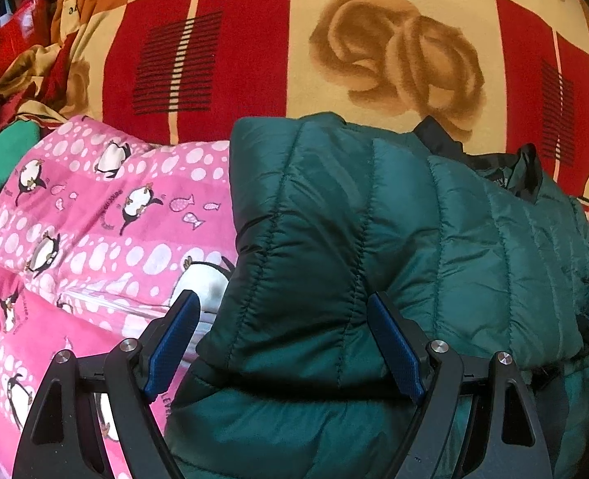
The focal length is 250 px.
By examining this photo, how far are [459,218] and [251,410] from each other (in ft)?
0.473

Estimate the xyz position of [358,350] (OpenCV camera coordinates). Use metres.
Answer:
(0.026, 0.045, 0.094)

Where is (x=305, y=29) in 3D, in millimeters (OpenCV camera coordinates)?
(14, -219, 198)

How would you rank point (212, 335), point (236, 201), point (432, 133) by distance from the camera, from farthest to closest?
point (432, 133) > point (236, 201) > point (212, 335)

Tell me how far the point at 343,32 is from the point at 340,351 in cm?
27.8

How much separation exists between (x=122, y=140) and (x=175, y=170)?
0.123 meters

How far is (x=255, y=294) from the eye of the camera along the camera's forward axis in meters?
0.098

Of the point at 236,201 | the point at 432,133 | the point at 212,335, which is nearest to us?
the point at 212,335

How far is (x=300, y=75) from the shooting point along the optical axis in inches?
8.63

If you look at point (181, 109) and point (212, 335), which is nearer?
point (212, 335)

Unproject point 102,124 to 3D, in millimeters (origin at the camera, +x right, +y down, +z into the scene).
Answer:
(-255, -153, 240)

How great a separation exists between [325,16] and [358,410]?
322 mm

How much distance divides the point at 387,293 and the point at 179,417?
11.1cm

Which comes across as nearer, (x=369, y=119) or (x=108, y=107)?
(x=369, y=119)

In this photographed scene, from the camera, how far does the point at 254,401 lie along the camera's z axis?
8.8cm

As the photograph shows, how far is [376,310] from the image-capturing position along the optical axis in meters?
0.098

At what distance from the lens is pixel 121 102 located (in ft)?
0.800

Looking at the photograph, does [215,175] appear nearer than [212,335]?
No

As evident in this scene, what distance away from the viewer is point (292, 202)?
4.58 inches

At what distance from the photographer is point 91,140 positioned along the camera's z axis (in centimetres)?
21.9

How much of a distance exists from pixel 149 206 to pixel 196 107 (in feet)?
0.445

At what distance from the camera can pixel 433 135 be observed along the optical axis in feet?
0.671

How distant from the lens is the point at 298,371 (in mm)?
89
